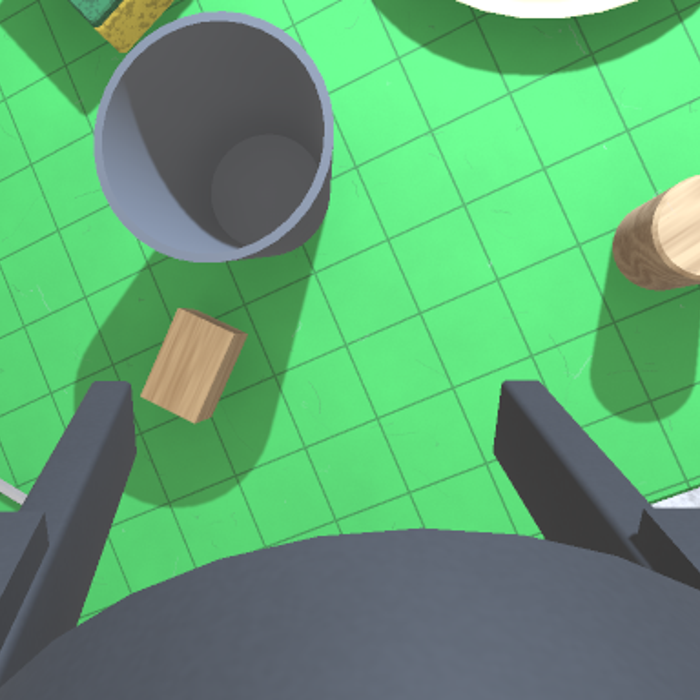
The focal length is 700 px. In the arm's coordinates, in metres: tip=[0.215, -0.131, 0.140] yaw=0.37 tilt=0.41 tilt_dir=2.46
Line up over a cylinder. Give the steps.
Cylinder: at (684, 234)
Spot straight below the gripper: (367, 375)
Gap right in the image ≈ 0.108 m
Gap up in the image ≈ 0.051 m
Image right, in the arm's axes = (cos(yaw), sin(yaw)) = (cos(0.37), sin(0.37)) = (0.932, 0.362)
Image up, in the arm's axes = (-sin(yaw), cos(yaw)) = (-0.362, 0.932)
Move = gap right × image right + gap up × image up = 0.108 × (0.932, 0.362) + 0.051 × (-0.362, 0.932) = (0.082, 0.087) m
New position = tip + move = (0.215, -0.131) + (0.082, 0.087) = (0.297, -0.044) m
Distance to move = √(0.082² + 0.087²) = 0.120 m
Already lined up (within 0.02 m)? 0.120 ≥ 0.02, so no
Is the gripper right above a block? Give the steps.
Block: at (194, 365)
Spot straight below the gripper: (367, 375)
Gap right in the image ≈ -0.070 m
Gap up in the image ≈ 0.005 m
Image right, in the arm's axes = (cos(yaw), sin(yaw)) = (cos(0.37), sin(0.37)) = (0.932, 0.362)
Image up, in the arm's axes = (-sin(yaw), cos(yaw)) = (-0.362, 0.932)
Move = gap right × image right + gap up × image up = -0.070 × (0.932, 0.362) + 0.005 × (-0.362, 0.932) = (-0.067, -0.021) m
New position = tip + move = (0.215, -0.131) + (-0.067, -0.021) = (0.148, -0.152) m
Distance to move = √((-0.067)² + (-0.021)²) = 0.070 m
Lined up (within 0.02 m)? 0.070 ≥ 0.02, so no
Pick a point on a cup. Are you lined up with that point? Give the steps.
Cup: at (217, 139)
Spot straight below the gripper: (367, 375)
Gap right in the image ≈ -0.062 m
Gap up in the image ≈ 0.100 m
Image right, in the arm's axes = (cos(yaw), sin(yaw)) = (cos(0.37), sin(0.37)) = (0.932, 0.362)
Image up, in the arm's axes = (-sin(yaw), cos(yaw)) = (-0.362, 0.932)
Move = gap right × image right + gap up × image up = -0.062 × (0.932, 0.362) + 0.100 × (-0.362, 0.932) = (-0.094, 0.071) m
New position = tip + move = (0.215, -0.131) + (-0.094, 0.071) = (0.121, -0.060) m
Distance to move = √((-0.094)² + 0.071²) = 0.118 m
Lined up (within 0.02 m)? 0.118 ≥ 0.02, so no
